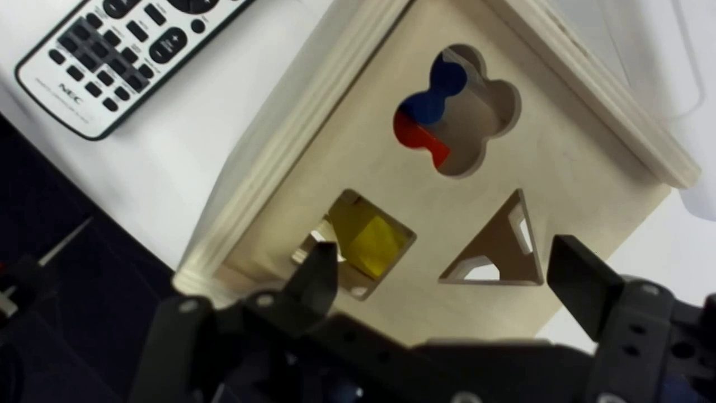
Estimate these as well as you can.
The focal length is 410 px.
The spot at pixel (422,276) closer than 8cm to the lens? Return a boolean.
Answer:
false
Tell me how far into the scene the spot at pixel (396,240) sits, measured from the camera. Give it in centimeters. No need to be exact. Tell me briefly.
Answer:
Somewhere near 17cm.
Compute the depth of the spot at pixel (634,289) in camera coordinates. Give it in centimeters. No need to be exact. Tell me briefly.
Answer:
About 12cm.
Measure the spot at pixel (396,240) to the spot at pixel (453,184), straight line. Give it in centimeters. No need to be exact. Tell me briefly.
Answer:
Estimated: 3cm.
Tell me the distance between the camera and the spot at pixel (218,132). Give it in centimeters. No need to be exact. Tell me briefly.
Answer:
That's 24cm.
